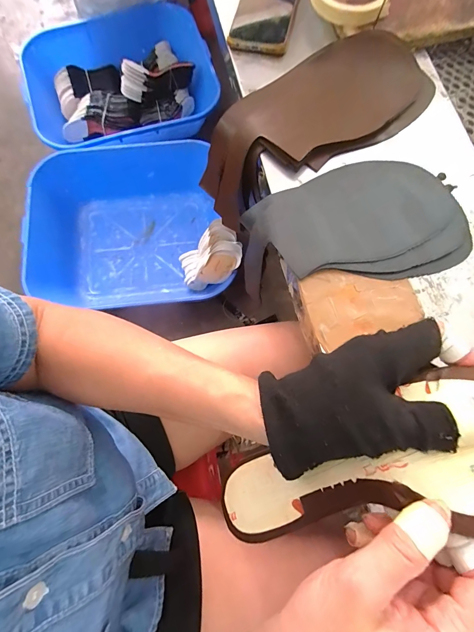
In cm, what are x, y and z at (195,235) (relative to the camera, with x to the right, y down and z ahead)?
(-13.9, -27.3, 112.1)

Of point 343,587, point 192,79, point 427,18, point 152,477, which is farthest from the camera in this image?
point 192,79

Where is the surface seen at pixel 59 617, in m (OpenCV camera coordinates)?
(-0.094, 0.159, 0.176)

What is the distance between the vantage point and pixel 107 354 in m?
0.233

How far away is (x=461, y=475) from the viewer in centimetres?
16.7

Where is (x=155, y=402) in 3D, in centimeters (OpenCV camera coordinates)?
(-5.8, 6.1, 23.3)

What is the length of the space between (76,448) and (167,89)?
1297 mm

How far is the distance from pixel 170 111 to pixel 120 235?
499 mm

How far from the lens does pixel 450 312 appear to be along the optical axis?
0.322 metres

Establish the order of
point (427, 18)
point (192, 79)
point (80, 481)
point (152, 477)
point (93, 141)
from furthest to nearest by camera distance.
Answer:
point (192, 79)
point (93, 141)
point (427, 18)
point (152, 477)
point (80, 481)

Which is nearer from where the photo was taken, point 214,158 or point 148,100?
point 214,158

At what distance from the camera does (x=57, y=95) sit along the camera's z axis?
1.201m

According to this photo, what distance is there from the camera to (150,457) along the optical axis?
364mm

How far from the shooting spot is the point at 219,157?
0.419 m

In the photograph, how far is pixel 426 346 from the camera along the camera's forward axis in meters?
0.189

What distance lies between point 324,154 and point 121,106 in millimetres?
1126

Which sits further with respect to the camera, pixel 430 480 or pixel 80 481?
pixel 80 481

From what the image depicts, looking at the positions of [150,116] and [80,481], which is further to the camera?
[150,116]

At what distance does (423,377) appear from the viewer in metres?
0.197

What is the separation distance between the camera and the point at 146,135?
3.514 ft

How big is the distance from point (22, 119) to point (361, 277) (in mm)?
1507

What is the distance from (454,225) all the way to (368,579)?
1.088 feet

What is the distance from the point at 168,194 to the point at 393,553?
3.795ft
